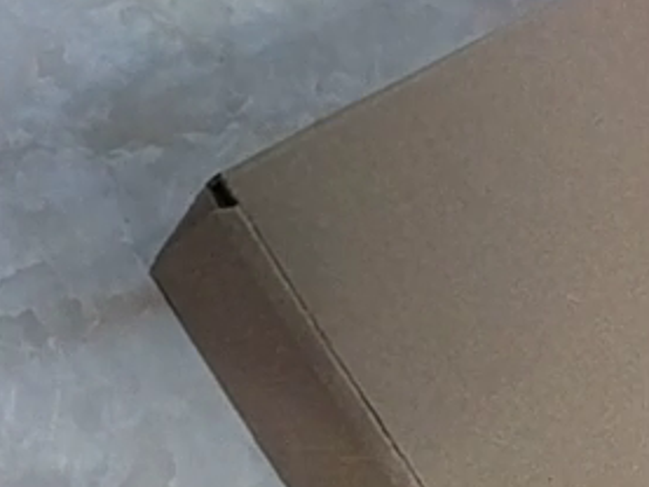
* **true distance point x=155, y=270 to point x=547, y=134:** 118 millimeters.
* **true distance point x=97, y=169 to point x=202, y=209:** 63 millimeters.
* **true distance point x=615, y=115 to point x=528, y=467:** 114 millimeters.
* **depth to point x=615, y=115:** 246 millimeters.
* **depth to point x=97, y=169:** 237 millimeters.
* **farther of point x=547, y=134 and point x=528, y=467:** Point x=547, y=134.
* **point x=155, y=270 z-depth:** 230 millimeters.
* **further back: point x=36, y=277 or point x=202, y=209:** Point x=36, y=277.
